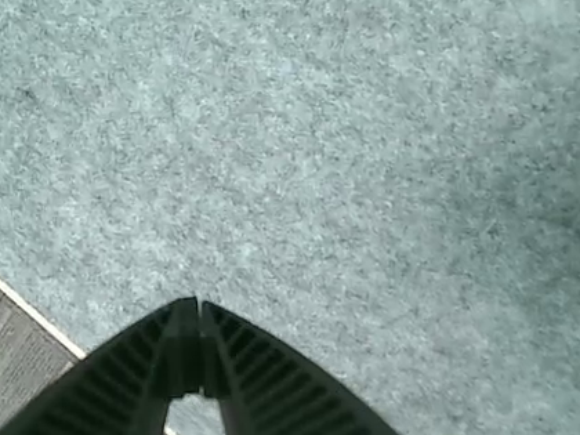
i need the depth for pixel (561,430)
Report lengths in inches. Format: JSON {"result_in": 9.6}
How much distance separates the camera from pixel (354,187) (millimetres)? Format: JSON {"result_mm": 248}
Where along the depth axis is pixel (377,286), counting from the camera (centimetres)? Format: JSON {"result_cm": 25.0}
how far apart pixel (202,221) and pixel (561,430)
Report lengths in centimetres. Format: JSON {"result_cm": 15.8}
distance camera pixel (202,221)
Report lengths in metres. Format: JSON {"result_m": 0.259}
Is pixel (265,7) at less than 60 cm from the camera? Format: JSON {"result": true}
